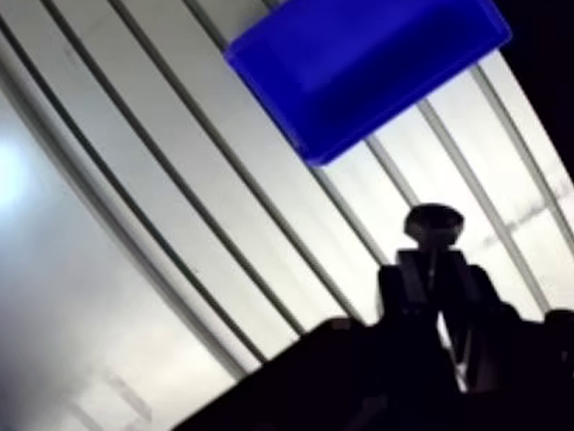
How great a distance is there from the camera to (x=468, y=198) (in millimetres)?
424

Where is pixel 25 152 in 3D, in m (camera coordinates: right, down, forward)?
(-0.236, -0.056, 0.442)

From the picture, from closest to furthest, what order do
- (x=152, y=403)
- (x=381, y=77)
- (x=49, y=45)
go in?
1. (x=381, y=77)
2. (x=49, y=45)
3. (x=152, y=403)

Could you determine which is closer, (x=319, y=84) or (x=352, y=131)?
(x=352, y=131)

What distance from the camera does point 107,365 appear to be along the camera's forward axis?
515 mm

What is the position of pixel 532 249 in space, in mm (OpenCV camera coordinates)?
(212, 29, 433)

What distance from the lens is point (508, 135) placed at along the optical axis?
0.402m

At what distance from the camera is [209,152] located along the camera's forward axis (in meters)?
0.436

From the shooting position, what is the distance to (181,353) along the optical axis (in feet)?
1.634

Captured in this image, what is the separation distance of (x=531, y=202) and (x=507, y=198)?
0.073ft

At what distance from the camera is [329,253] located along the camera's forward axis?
17.92 inches

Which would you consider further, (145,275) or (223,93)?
(145,275)

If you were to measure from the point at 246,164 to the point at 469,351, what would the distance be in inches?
12.66

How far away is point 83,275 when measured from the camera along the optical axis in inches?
18.92

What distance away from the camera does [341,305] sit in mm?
475

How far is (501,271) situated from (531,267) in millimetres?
28

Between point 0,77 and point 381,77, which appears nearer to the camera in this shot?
point 381,77

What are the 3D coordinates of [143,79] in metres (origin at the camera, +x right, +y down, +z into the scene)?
(-0.118, -0.111, 0.421)

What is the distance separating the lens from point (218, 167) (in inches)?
17.34

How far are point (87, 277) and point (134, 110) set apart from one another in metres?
0.164

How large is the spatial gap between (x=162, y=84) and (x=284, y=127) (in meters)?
0.113

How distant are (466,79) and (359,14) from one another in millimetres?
96

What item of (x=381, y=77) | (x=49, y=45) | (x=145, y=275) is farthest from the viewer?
(x=145, y=275)
